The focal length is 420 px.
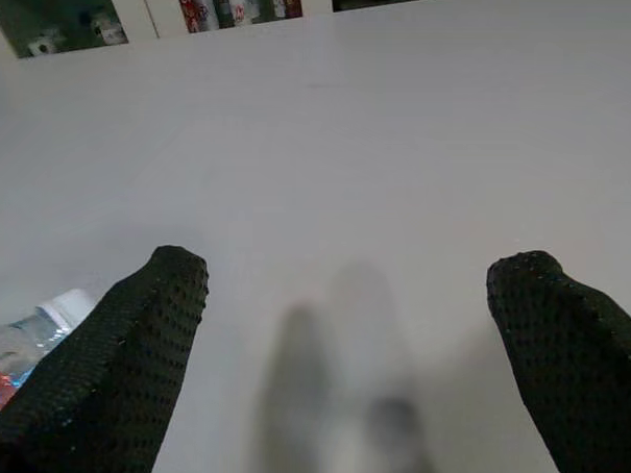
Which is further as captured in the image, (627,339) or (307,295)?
(307,295)

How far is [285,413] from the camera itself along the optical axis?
129 mm

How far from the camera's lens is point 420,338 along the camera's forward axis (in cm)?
14.1

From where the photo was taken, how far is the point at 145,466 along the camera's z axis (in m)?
0.070

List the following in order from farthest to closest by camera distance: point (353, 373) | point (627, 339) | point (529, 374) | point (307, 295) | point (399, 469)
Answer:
1. point (307, 295)
2. point (353, 373)
3. point (399, 469)
4. point (529, 374)
5. point (627, 339)

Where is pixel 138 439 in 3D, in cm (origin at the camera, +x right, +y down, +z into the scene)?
(-2.8, 3.2, 6.7)

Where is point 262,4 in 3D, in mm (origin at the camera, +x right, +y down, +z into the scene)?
(-111, -484, 868)

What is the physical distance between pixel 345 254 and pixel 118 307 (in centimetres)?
11.4

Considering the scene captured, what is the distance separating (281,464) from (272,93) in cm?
25.9

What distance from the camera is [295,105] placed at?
0.289 metres

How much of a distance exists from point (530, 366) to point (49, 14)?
1102 mm

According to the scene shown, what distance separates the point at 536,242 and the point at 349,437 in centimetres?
10.6

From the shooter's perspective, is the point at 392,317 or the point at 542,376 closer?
the point at 542,376

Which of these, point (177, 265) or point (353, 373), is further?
point (353, 373)

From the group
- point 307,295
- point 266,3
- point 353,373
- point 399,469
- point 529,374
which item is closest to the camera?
point 529,374

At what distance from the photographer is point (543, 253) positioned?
91mm

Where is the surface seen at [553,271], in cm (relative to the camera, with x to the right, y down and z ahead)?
(4.7, 0.7, 8.3)

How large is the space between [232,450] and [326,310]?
56 mm

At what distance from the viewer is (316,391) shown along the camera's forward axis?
13.3 centimetres

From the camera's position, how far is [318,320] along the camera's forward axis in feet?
0.502

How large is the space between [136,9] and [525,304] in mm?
907

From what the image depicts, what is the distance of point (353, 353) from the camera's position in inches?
5.55

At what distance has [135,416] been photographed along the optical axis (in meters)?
0.066
